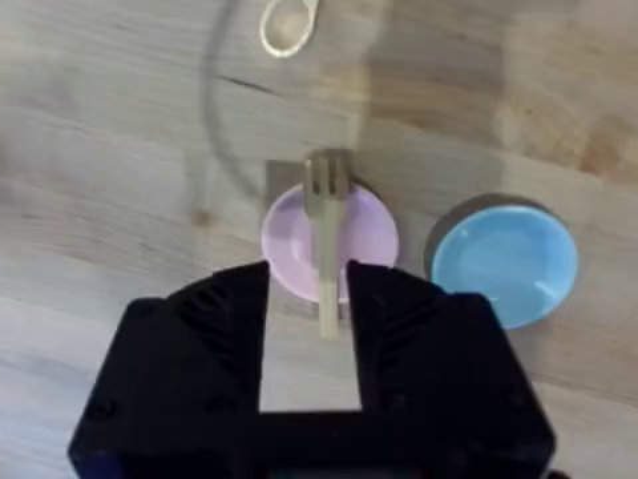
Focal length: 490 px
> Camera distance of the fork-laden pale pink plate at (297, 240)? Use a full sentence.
By my estimate, the fork-laden pale pink plate at (297, 240) is 28.7cm from the camera.
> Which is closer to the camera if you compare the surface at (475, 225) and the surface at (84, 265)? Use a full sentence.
Depth-wise, of the surface at (475, 225) and the surface at (84, 265), the nearer is the surface at (475, 225).
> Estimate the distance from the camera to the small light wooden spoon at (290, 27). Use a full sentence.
Seen from the camera, the small light wooden spoon at (290, 27) lies at a depth of 24.0cm.
